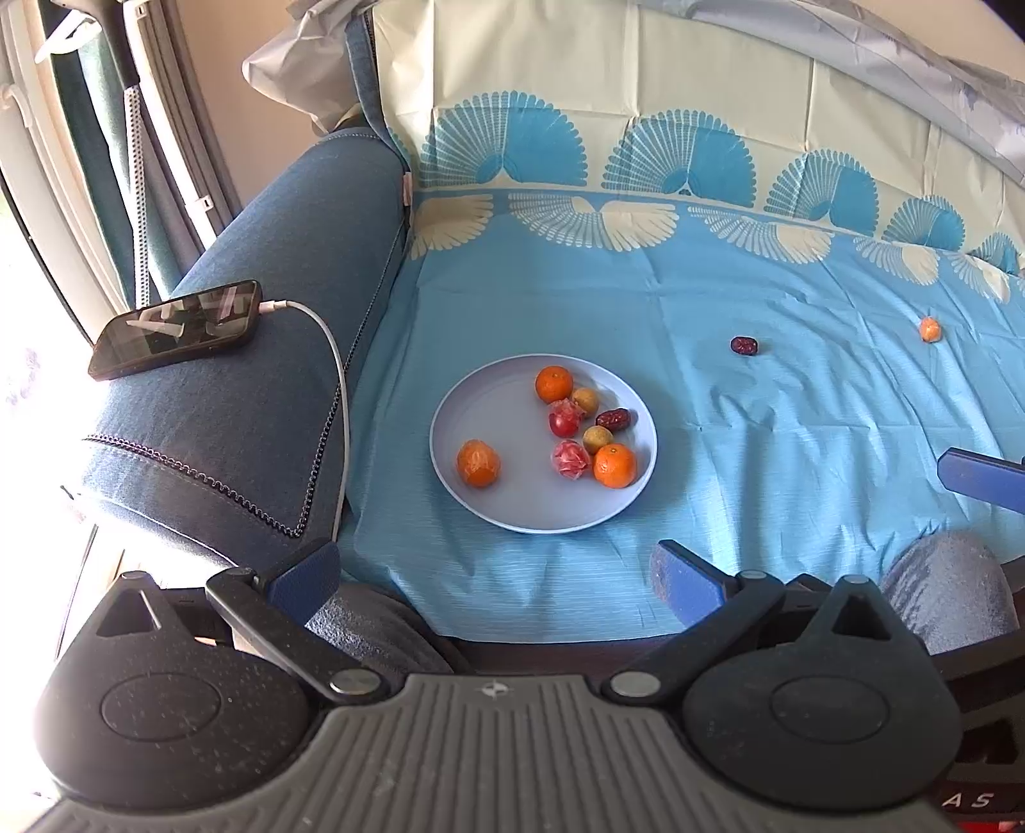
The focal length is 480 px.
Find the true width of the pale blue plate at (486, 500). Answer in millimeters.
202 millimeters
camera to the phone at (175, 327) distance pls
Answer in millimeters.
317 millimeters
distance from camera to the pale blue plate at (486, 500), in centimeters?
39.6 centimeters
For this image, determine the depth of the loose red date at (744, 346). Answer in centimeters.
49.4 centimeters
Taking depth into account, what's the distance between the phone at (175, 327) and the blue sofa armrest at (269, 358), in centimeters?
9.1 centimeters
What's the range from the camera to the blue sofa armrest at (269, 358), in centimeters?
33.9 centimeters
